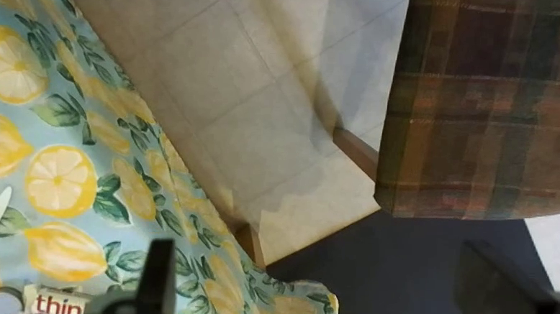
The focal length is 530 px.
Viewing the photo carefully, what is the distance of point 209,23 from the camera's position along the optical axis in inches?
49.72

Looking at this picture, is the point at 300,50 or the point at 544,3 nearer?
the point at 544,3

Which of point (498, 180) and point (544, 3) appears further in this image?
point (498, 180)

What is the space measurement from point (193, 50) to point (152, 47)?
0.317 ft

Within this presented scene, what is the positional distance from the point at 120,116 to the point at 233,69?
656mm

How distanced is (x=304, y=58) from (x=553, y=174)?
2.002 ft

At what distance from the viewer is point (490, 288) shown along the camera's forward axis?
0.479 ft

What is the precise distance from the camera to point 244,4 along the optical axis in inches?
49.75

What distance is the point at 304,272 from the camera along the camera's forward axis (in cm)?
147.9

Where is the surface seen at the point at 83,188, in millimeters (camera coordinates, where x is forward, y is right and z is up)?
(523, -202, -32)

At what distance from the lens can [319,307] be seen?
0.907m

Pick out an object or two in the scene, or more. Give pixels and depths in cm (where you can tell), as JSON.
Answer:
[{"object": "candy bar", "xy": [56, 306]}, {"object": "small grey disc", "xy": [3, 304], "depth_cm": 54.9}]

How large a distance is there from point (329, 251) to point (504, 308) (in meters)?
1.358

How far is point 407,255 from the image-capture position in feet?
4.919

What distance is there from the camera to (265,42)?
51.00 inches

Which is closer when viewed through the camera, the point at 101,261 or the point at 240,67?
the point at 101,261

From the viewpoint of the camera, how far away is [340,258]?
1.481 metres

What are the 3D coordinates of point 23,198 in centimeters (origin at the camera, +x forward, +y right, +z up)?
(52.1, -26.6, -4.3)
